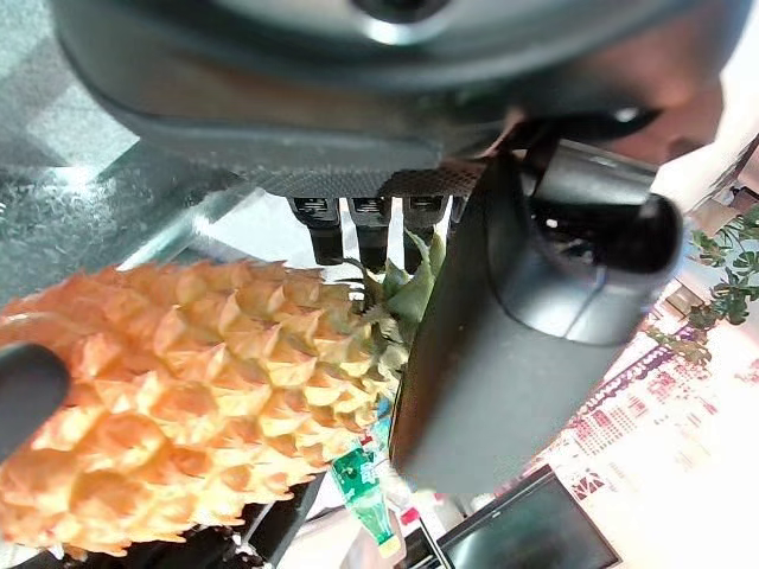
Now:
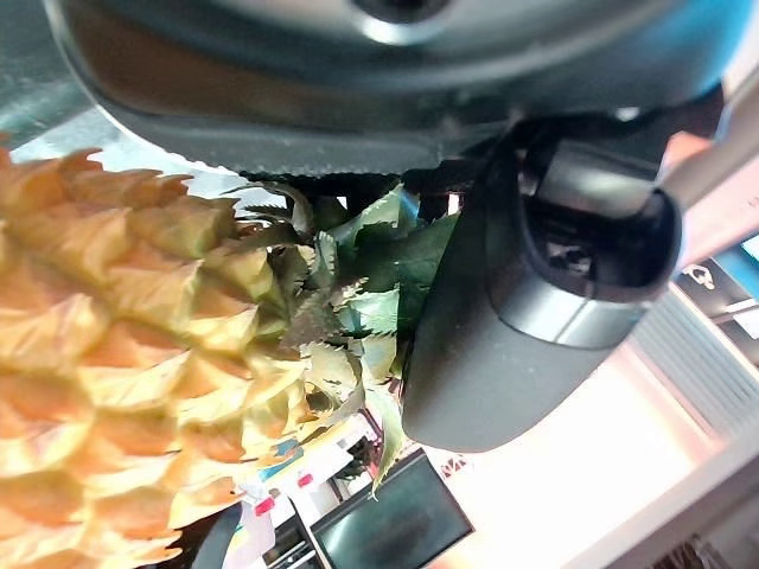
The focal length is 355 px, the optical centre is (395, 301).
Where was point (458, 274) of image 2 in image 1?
on the gripper
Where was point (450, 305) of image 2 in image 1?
on the gripper
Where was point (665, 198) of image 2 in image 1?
on the gripper
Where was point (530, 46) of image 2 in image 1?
on the gripper
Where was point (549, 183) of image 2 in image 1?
on the gripper
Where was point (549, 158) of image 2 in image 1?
on the gripper
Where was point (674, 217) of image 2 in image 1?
on the gripper
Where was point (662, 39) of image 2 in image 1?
on the gripper
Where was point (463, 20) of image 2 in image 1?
on the gripper
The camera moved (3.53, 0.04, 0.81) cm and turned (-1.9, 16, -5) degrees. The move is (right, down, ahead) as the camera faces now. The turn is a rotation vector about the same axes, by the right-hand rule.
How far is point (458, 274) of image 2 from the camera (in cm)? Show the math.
Match in image 1: it moves with the camera, so can't triangulate
Depth by eye ≈ 6.4 cm
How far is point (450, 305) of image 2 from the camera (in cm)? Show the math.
Match in image 1: it moves with the camera, so can't triangulate
Depth by eye ≈ 6.8 cm
